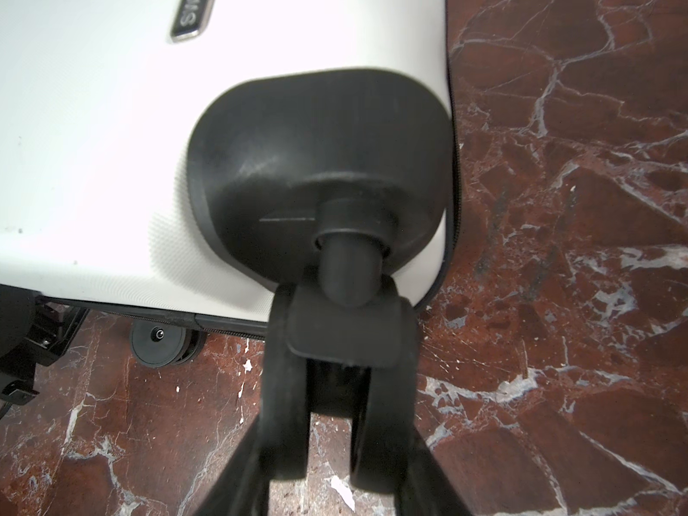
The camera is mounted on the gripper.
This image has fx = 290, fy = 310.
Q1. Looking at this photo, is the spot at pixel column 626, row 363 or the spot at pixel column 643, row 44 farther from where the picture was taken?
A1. The spot at pixel column 643, row 44

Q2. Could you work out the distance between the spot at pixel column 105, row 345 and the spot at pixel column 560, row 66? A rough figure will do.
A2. Approx. 57 cm

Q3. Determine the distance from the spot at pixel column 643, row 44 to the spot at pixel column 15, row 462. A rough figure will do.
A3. Approx. 78 cm

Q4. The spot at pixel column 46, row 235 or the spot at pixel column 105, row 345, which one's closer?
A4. The spot at pixel column 46, row 235

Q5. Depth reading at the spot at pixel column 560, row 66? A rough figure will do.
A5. Approx. 31 cm

